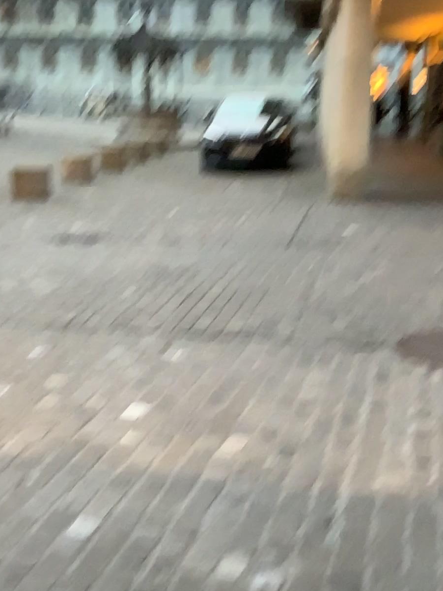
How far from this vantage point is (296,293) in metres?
4.84

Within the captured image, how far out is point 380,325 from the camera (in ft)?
14.5

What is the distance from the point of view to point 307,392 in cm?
360

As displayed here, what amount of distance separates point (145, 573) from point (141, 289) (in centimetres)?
280

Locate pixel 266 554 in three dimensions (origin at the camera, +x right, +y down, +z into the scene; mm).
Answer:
(135, 775, 2297)

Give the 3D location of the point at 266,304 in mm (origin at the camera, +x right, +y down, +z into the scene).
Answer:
(272, 53, 4688)

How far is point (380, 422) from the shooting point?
3.30 metres

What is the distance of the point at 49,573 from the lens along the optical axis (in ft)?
7.28

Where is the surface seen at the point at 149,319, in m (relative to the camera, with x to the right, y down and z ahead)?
(-0.42, 0.14, 4.51)

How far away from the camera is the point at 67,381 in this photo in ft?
12.3

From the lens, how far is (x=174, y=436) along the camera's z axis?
124 inches

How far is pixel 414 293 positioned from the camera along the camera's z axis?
4.86m

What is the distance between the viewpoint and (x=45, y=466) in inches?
115
